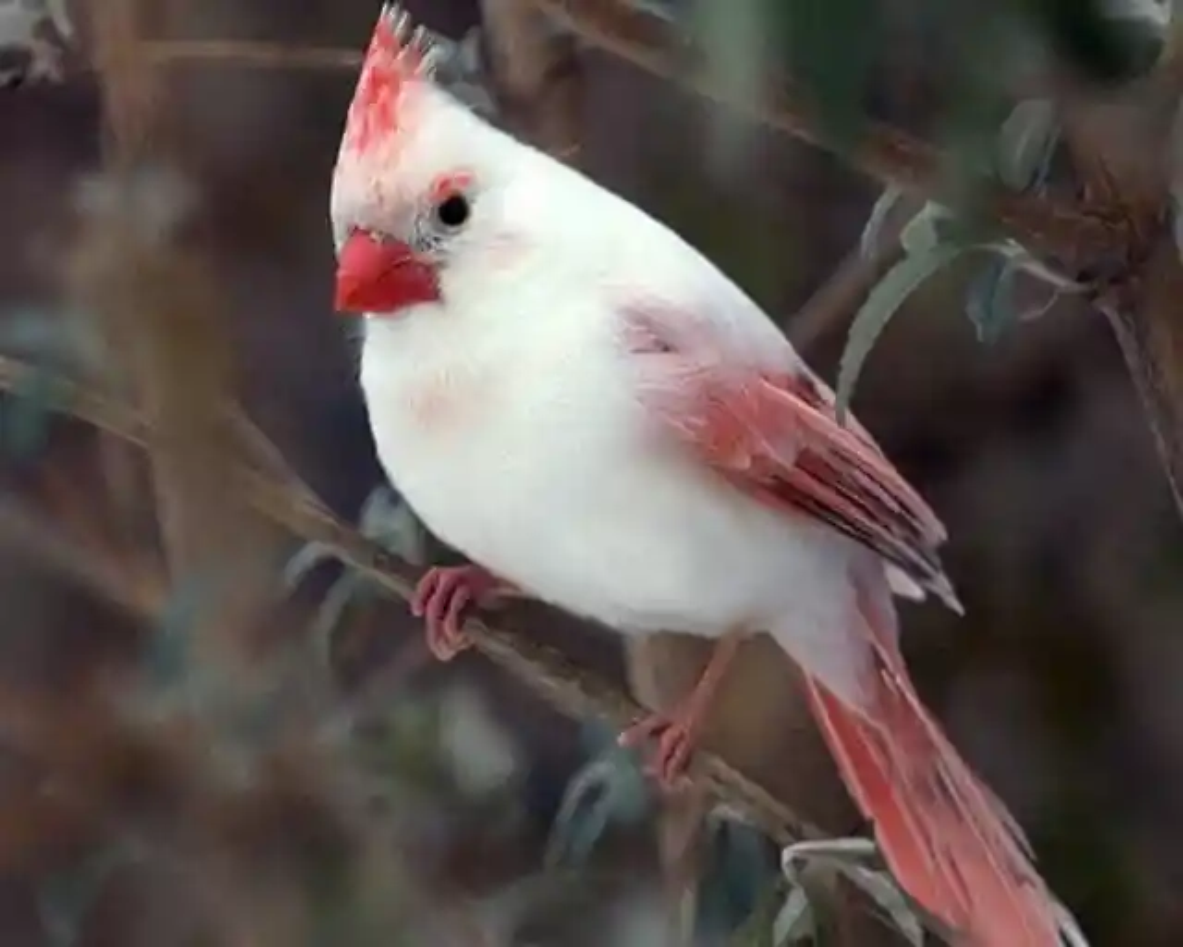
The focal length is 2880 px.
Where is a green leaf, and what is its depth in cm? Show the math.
Location: (884, 313)
Edges: (836, 409), (938, 245)
Span in the image = sqrt((938 - 836)^2 + (409 - 245)^2) = 193 px
Physical span ≈ 3.5 cm
Depth = focal length * physical span / span in the image = 2880 * 3.5 / 193 = 52.2 cm
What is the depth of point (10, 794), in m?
0.730
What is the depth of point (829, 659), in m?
0.582
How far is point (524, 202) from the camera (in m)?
0.549
